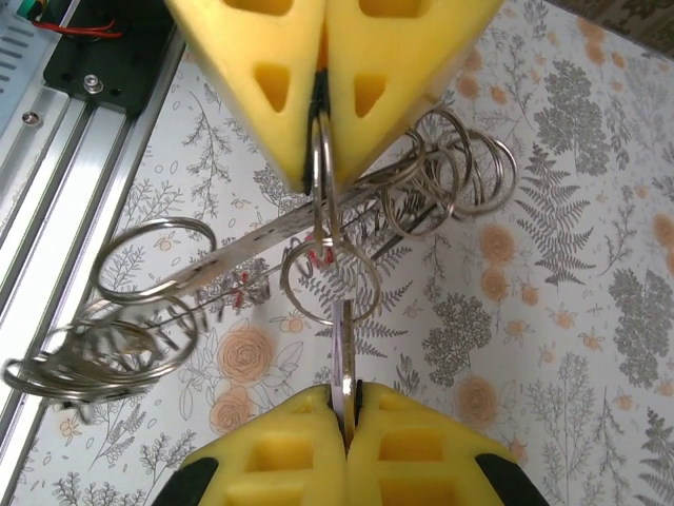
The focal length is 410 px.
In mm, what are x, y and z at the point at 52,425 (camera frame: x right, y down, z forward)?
(-181, 108, 255)

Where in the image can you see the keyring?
[318, 194]

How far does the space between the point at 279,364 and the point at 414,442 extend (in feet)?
0.809

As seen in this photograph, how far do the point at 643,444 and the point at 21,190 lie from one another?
0.564 m

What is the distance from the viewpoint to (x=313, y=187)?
0.223 feet

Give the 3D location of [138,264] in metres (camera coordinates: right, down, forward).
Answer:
(-0.146, 0.008, 0.296)

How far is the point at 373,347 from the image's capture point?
33.0 centimetres

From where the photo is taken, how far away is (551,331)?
38.5 centimetres

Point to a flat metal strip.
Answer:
(254, 248)

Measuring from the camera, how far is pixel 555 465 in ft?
1.143

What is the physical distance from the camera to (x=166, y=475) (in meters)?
0.265

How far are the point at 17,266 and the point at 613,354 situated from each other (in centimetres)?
51.0

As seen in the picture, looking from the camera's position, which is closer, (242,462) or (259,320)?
(242,462)

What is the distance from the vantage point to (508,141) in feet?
1.428

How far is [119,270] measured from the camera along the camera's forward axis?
0.955 ft

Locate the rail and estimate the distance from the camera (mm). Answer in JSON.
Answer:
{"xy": [74, 138], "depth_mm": 307}

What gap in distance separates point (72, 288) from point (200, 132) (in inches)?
6.01

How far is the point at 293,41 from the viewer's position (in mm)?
57

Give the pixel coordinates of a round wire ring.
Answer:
(306,314)

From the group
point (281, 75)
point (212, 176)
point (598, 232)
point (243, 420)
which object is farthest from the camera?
point (598, 232)

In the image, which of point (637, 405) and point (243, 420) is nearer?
point (243, 420)
